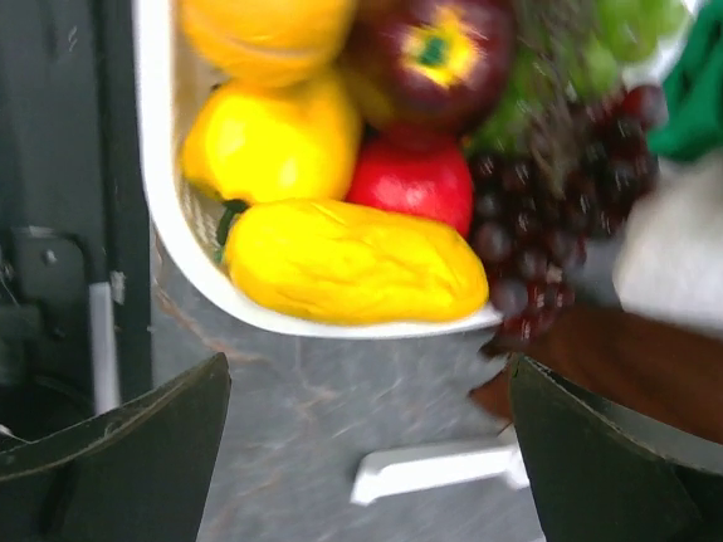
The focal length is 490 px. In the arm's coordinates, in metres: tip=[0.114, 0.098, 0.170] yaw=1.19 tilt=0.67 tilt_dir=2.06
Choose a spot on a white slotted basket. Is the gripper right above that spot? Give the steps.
White slotted basket: pixel (176, 82)
Spot straight below the gripper: (311, 318)
Error right in the picture ≈ -0.033 m
Error up in the picture ≈ 0.084 m
Picture right, in the arm's axes = (cos(yaw), sin(yaw)) = (cos(1.19), sin(1.19)) = (0.372, 0.928)
Picture up, in the arm's axes = (-sin(yaw), cos(yaw)) = (-0.928, 0.372)
Move = error right × picture right + error up × picture up = -0.033 × (0.372, 0.928) + 0.084 × (-0.928, 0.372) = (-0.090, 0.001) m
Goal = tip + move = (0.114, 0.098) + (-0.090, 0.001) = (0.024, 0.099) m
Distance to move = √((-0.090)² + 0.001²) = 0.090 m
Lined up (within 0.02 m)? 0.090 ≥ 0.02, so no
